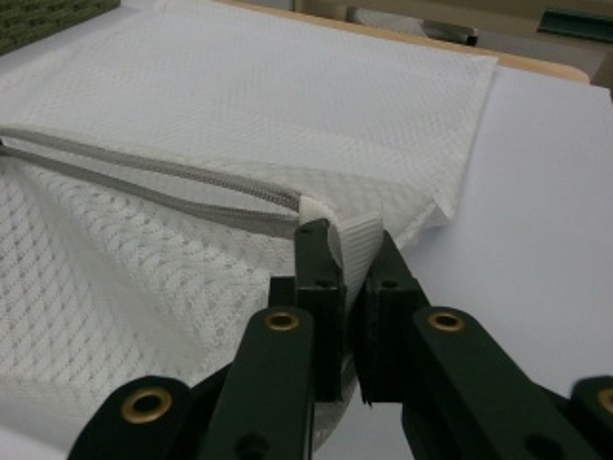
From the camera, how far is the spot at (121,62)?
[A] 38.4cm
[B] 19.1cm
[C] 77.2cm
A
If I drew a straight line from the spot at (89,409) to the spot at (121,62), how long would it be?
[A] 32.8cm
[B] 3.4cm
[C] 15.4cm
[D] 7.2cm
A
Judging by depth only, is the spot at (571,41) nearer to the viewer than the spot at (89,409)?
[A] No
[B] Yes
A
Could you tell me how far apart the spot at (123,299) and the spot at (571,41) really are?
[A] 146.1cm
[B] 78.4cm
A
